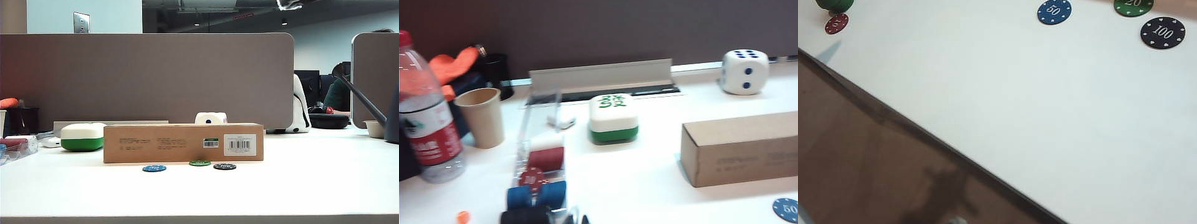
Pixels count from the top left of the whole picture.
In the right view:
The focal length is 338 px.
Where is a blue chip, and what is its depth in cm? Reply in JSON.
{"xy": [1054, 11], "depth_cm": 38.4}
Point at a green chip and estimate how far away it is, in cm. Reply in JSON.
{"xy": [1134, 2], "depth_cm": 35.6}
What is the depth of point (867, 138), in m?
1.197
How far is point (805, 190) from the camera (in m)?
1.166
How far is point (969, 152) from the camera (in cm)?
32.3
